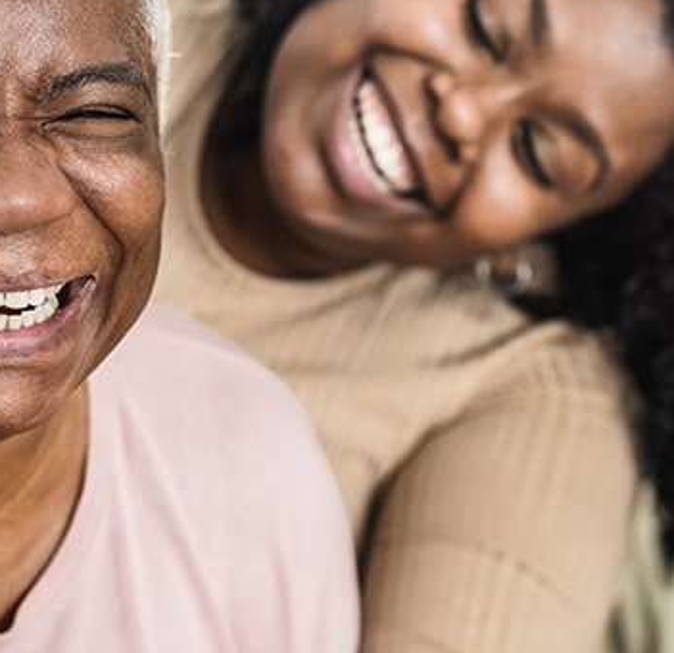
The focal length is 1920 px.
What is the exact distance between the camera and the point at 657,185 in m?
1.38

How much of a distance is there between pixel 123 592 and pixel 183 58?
41 centimetres

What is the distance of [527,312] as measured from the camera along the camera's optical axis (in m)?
1.45

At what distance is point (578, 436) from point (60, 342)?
61 cm

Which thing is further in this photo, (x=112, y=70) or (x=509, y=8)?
(x=509, y=8)

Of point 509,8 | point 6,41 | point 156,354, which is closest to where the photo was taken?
point 6,41

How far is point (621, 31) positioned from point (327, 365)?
1.02 feet

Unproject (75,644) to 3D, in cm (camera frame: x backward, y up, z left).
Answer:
(-100, -17, 14)

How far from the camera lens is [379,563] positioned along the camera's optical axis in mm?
1288

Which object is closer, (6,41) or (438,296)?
(6,41)

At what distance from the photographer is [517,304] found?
57.3 inches

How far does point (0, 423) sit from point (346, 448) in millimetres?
544

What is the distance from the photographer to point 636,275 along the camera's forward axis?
1427mm

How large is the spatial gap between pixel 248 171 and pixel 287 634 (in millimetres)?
371

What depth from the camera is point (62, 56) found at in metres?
0.82

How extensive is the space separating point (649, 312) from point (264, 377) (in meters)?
0.40

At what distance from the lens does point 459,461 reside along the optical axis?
134 cm

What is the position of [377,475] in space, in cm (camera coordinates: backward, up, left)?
(-138, -11, -3)

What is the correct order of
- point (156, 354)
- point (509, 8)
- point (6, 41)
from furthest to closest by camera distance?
point (509, 8), point (156, 354), point (6, 41)

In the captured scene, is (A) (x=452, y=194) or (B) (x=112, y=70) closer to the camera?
(B) (x=112, y=70)

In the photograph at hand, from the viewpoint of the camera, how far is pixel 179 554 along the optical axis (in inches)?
41.5

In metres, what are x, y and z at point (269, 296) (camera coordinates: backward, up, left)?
(-1.34, 0.02, 0.05)

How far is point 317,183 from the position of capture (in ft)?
4.14
